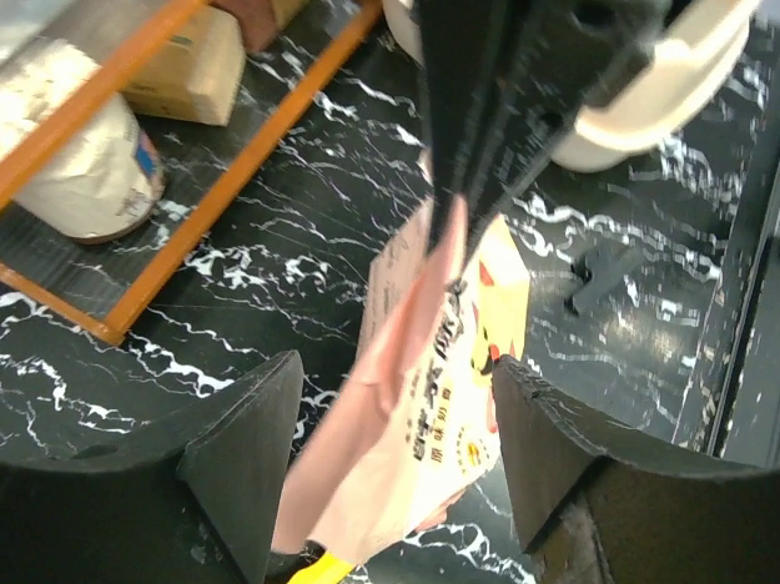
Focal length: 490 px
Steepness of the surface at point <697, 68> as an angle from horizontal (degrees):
80
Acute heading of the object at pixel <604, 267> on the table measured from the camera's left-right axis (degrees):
39
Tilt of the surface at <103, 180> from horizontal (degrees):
85
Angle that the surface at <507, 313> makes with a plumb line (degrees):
42
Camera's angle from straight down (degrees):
21
